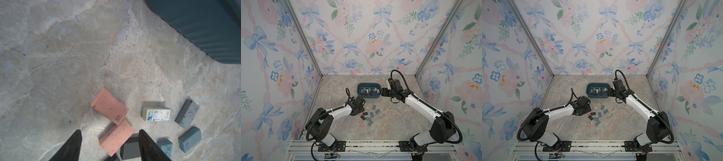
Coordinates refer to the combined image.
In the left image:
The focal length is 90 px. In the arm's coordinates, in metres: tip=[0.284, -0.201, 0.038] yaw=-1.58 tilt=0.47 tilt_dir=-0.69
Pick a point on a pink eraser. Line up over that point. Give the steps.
Pink eraser: at (115, 139)
Where the gripper would land: (104, 120)
Error right in the picture ≈ 0.011 m
Error up in the picture ≈ -0.021 m
Picture right, in the arm's axes = (cos(yaw), sin(yaw)) = (cos(-1.58), sin(-1.58)) = (-0.009, -1.000)
Picture up, in the arm's axes = (-sin(yaw), cos(yaw)) = (1.000, -0.009)
Move = error right × picture right + error up × picture up = 0.011 × (-0.009, -1.000) + (-0.021) × (1.000, -0.009) = (-0.021, -0.011) m
Target = tip + move = (0.284, -0.201) + (-0.021, -0.011) = (0.263, -0.212) m
Distance to move = √((-0.021)² + (-0.011)²) = 0.024 m
Lined up before moving (within 0.02 m)? 0.024 ≥ 0.02, so no
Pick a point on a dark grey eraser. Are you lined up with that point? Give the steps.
Dark grey eraser: at (130, 149)
Where the gripper would land: (104, 120)
Error right in the picture ≈ 0.033 m
Error up in the picture ≈ -0.041 m
Picture right, in the arm's axes = (cos(yaw), sin(yaw)) = (cos(-1.58), sin(-1.58)) = (-0.009, -1.000)
Picture up, in the arm's axes = (-sin(yaw), cos(yaw)) = (1.000, -0.009)
Move = error right × picture right + error up × picture up = 0.033 × (-0.009, -1.000) + (-0.041) × (1.000, -0.009) = (-0.041, -0.033) m
Target = tip + move = (0.284, -0.201) + (-0.041, -0.033) = (0.243, -0.234) m
Distance to move = √((-0.041)² + (-0.033)²) = 0.053 m
Lined up (within 0.02 m)? 0.053 ≥ 0.02, so no
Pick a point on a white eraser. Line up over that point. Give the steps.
White eraser: at (156, 113)
Where the gripper would land: (104, 120)
Error right in the picture ≈ 0.071 m
Error up in the picture ≈ 0.005 m
Picture right, in the arm's axes = (cos(yaw), sin(yaw)) = (cos(-1.58), sin(-1.58)) = (-0.009, -1.000)
Picture up, in the arm's axes = (-sin(yaw), cos(yaw)) = (1.000, -0.009)
Move = error right × picture right + error up × picture up = 0.071 × (-0.009, -1.000) + 0.005 × (1.000, -0.009) = (0.004, -0.071) m
Target = tip + move = (0.284, -0.201) + (0.004, -0.071) = (0.288, -0.272) m
Distance to move = √(0.004² + (-0.071)²) = 0.071 m
Lined up before moving (within 0.02 m)? 0.071 ≥ 0.02, so no
